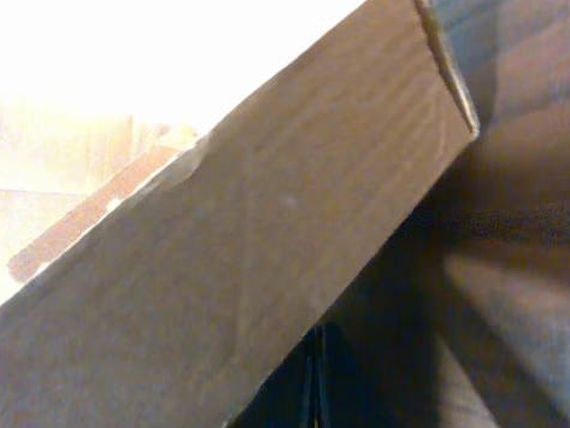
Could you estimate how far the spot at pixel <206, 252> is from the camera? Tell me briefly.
Along the camera's viewing axis, the spot at pixel <206, 252> is 0.066 meters out.
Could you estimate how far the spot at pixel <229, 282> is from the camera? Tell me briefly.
Along the camera's viewing axis, the spot at pixel <229, 282> is 0.068 meters out.
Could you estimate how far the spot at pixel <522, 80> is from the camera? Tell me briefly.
Along the camera's viewing axis, the spot at pixel <522, 80> is 0.080 meters out.
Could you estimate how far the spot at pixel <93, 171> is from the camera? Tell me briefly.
Along the camera's viewing axis, the spot at pixel <93, 171> is 0.943 meters out.
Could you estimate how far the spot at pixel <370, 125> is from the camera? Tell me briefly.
Along the camera's viewing axis, the spot at pixel <370, 125> is 0.074 meters out.
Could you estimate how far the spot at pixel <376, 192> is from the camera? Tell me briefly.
Along the camera's viewing axis, the spot at pixel <376, 192> is 0.078 meters out.
